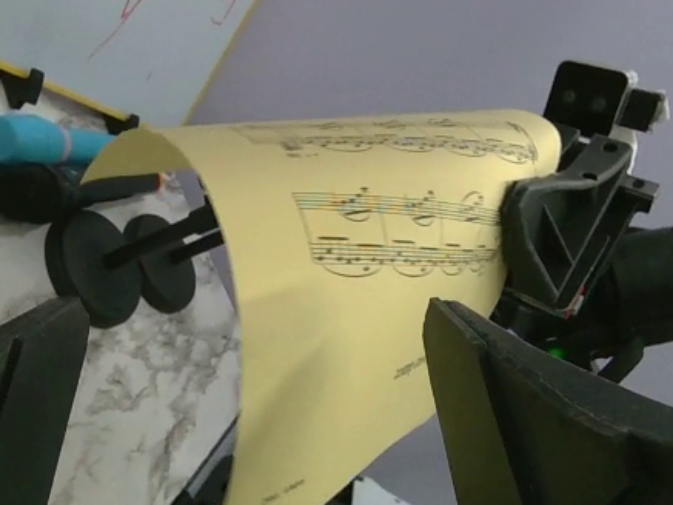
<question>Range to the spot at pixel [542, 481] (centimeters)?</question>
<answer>9 cm.</answer>
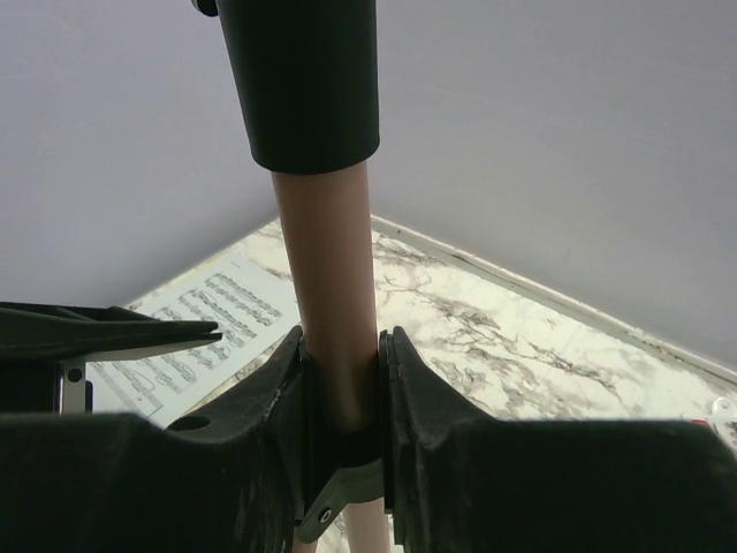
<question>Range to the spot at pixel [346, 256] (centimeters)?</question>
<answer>9 cm.</answer>
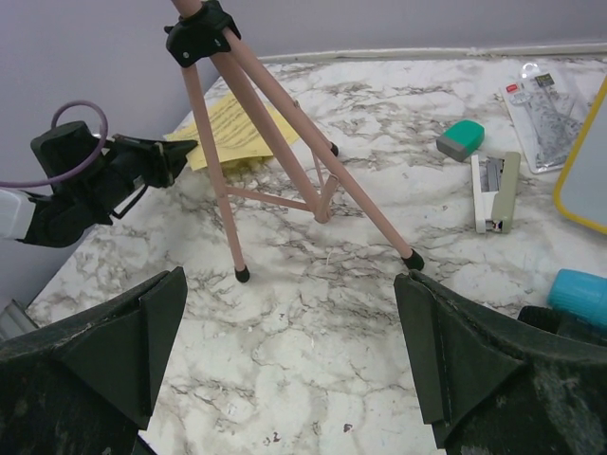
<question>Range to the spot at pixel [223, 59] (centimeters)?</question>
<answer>30 cm.</answer>
